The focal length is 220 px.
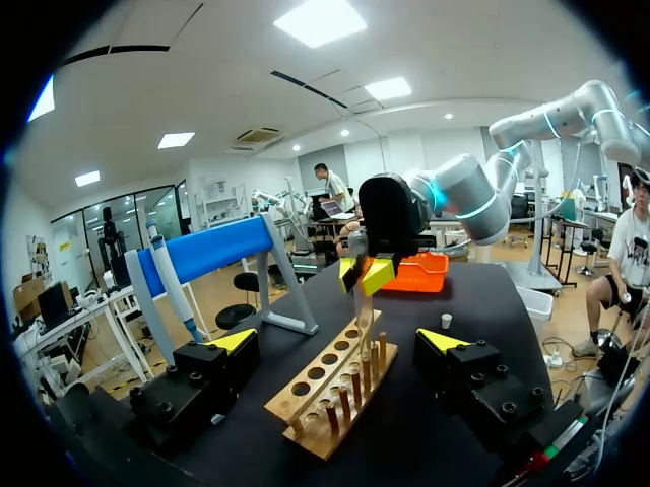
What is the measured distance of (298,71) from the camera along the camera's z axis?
1.805 metres

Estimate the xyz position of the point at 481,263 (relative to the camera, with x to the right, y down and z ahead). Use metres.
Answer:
(0.542, 0.034, 0.667)

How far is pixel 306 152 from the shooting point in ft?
19.300

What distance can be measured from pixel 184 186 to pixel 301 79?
4066 mm

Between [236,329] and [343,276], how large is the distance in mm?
420

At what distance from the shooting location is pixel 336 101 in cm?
286.9

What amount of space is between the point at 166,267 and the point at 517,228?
546.1 centimetres

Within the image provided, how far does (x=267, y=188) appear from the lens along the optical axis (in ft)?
18.161

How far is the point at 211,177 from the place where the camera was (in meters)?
4.144

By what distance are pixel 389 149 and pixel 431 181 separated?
212.72 inches

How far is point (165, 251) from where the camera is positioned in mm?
219

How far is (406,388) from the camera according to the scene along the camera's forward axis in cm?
27.3

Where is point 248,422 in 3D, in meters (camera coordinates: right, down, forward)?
(-0.130, 0.252, 0.229)

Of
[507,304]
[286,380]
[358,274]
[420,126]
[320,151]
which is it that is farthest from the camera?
[320,151]

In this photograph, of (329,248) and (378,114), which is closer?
(329,248)

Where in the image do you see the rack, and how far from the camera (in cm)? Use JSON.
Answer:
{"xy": [330, 395], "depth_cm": 27.2}

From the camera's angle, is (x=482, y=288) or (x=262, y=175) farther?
(x=262, y=175)

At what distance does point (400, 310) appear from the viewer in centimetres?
49.4
